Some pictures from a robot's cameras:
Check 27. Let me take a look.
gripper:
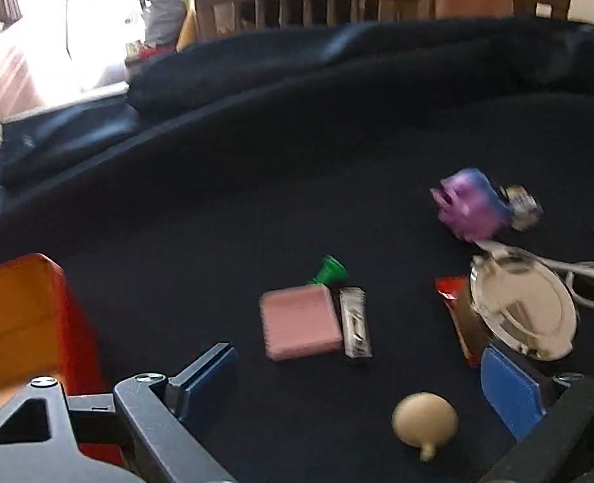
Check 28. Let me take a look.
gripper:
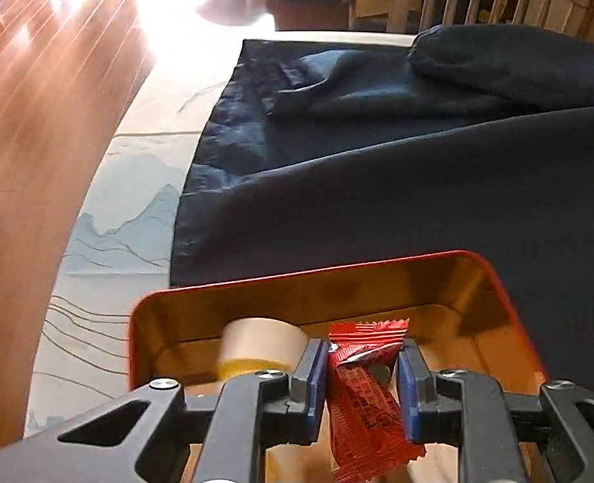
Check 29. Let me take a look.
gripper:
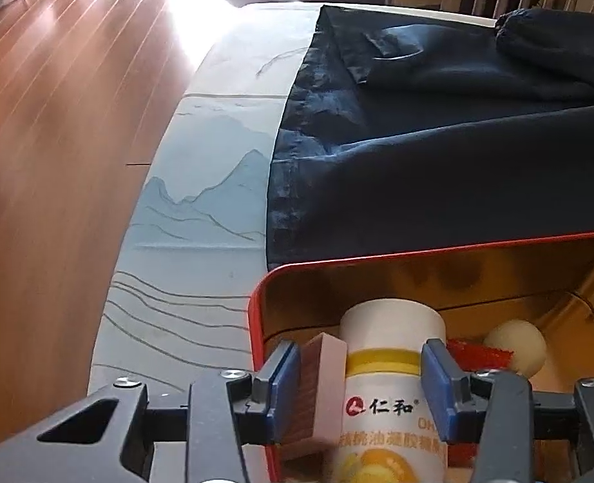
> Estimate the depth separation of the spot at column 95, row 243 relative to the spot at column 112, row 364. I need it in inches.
approx. 39.3 in
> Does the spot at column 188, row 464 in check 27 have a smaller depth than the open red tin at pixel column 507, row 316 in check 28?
yes
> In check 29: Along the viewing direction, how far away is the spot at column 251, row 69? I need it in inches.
approx. 14.9 in
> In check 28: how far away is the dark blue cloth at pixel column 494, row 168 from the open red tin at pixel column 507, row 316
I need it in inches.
approx. 6.5 in
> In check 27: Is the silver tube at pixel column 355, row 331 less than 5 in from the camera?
no
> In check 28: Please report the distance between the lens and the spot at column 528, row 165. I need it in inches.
approx. 13.9 in
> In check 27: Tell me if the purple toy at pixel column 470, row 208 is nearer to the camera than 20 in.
yes
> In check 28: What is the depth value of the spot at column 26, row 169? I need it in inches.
approx. 58.1 in
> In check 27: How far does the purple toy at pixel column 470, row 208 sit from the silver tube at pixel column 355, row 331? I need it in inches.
approx. 4.5 in
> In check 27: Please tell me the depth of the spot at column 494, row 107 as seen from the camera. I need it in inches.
approx. 17.6 in
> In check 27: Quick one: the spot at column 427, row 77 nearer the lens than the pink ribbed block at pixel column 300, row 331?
no
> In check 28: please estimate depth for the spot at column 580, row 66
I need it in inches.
approx. 17.3 in
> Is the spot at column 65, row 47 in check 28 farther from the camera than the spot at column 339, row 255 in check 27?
yes
